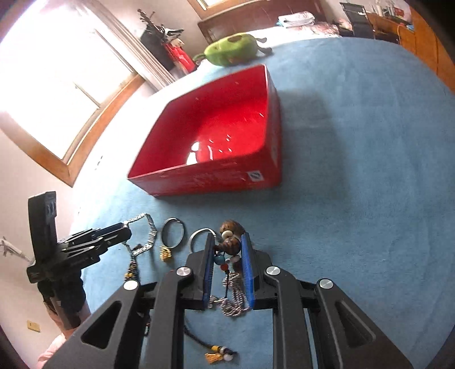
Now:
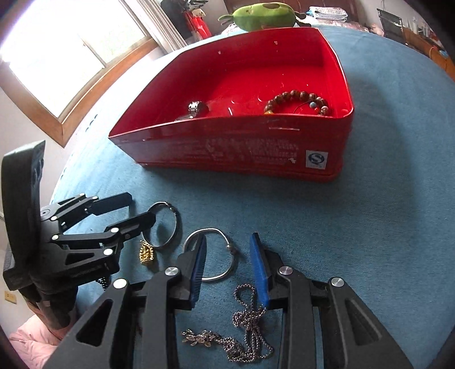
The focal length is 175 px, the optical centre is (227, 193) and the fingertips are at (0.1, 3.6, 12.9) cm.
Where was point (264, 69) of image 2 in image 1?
[231, 107]
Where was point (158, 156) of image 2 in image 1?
[165, 188]
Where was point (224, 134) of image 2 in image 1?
[202, 172]
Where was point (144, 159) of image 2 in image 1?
[155, 192]
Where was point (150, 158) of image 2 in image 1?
[159, 190]
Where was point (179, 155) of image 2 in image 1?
[178, 186]
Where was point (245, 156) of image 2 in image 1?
[217, 181]
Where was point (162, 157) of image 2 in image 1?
[167, 189]
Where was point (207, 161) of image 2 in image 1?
[196, 187]
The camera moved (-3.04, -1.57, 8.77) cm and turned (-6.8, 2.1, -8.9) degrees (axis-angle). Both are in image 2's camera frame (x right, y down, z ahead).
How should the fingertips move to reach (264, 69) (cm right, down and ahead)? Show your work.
In image 1: (231, 107)
Lens distortion: too large to triangulate
Depth ≈ 23.0 cm
Right of the camera ≈ 6.1 cm
Down from the camera ≈ -20.3 cm
Offset = (right, down, depth) - fingertips = (6.1, -20.3, 23.0) - (0.1, 3.6, 12.9) = (6.0, -23.9, 10.1) cm
Would closing now pinch that exact spot? no
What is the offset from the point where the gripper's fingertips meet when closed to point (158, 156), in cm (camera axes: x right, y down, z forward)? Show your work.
In image 1: (165, 188)
Lens distortion: small
Without the rotation = (165, 188) rotated by (6.8, -2.1, 8.9) degrees = (160, 157)
Shift in x = 160 - 158 = 2 px, too small to triangulate
Depth ≈ 17.6 cm
Right of the camera ≈ -7.4 cm
Down from the camera ≈ -4.0 cm
Offset = (right, down, depth) - fingertips = (-7.4, -4.0, 17.6) - (0.1, 3.6, 12.9) = (-7.5, -7.6, 4.7) cm
Would closing now pinch that exact spot? no
